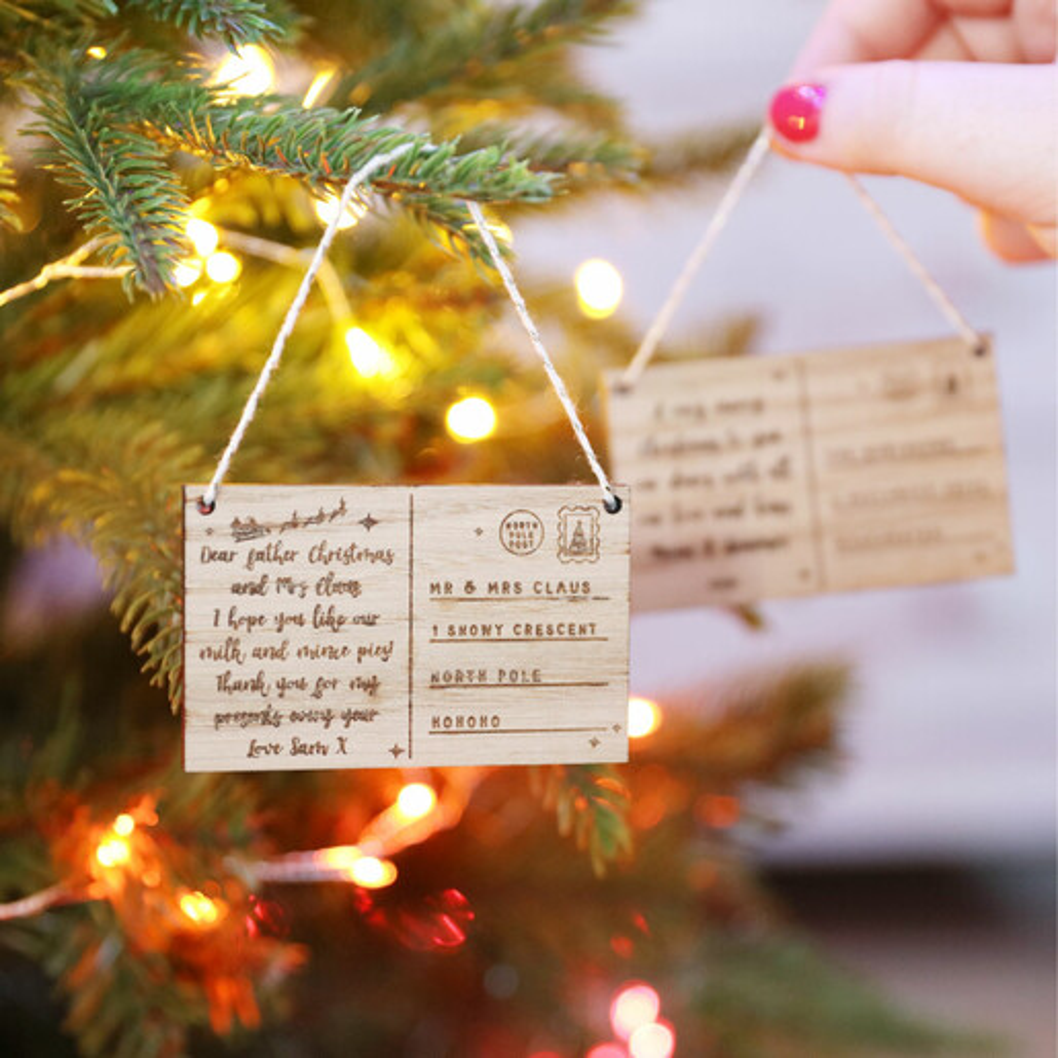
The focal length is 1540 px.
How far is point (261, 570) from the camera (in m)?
0.33
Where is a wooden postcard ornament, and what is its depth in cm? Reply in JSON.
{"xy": [405, 613], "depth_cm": 33.2}
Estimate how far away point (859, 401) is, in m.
0.42
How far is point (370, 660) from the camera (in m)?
0.33
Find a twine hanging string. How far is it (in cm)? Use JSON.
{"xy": [294, 319], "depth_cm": 31.3}
